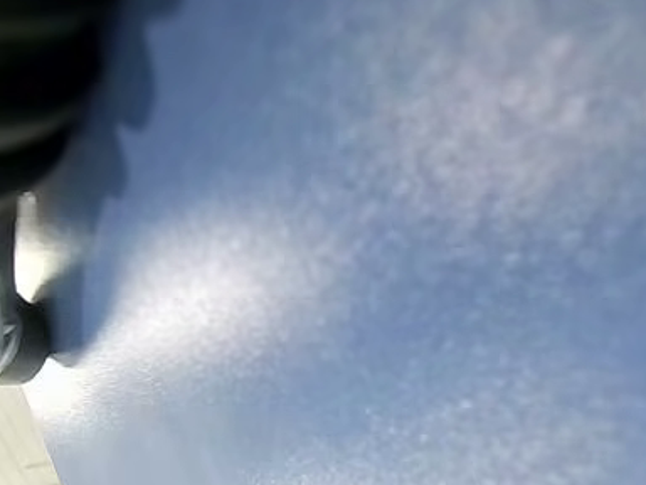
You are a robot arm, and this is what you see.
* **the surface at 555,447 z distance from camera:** 7.5 cm
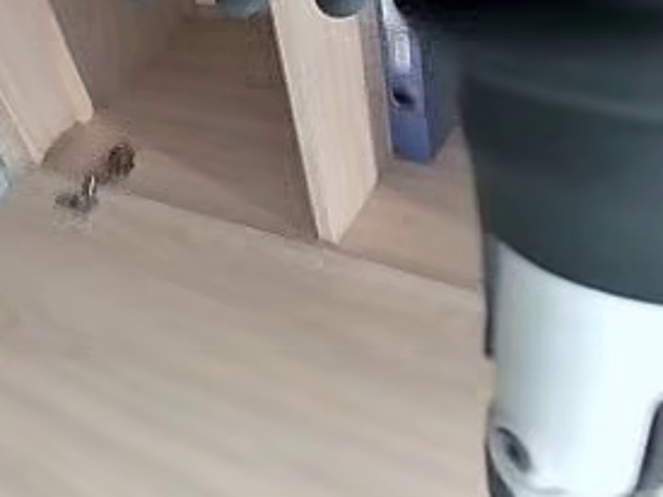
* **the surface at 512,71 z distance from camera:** 6.4 cm
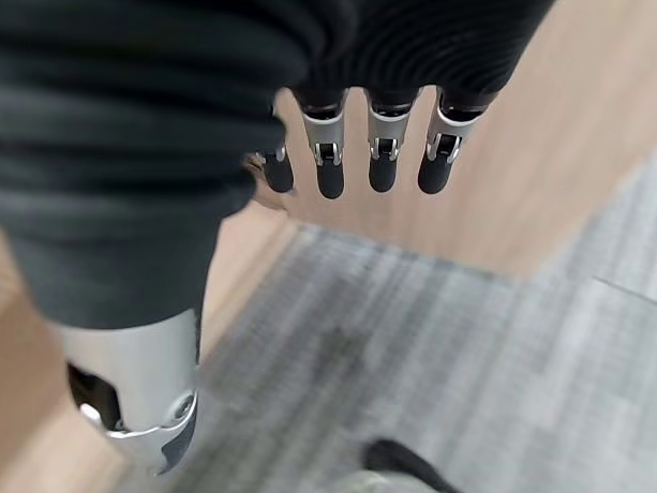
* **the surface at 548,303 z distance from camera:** 57.5 cm
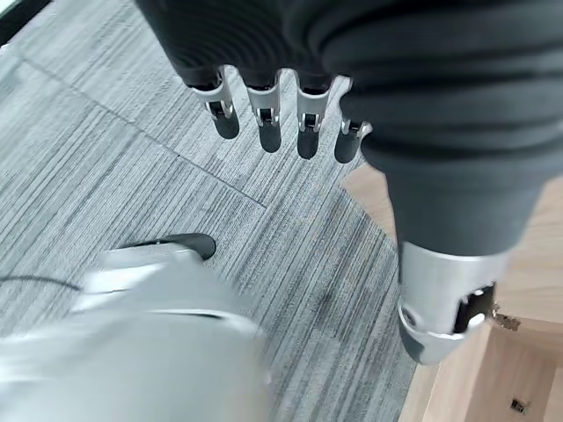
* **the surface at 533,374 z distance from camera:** 61.9 cm
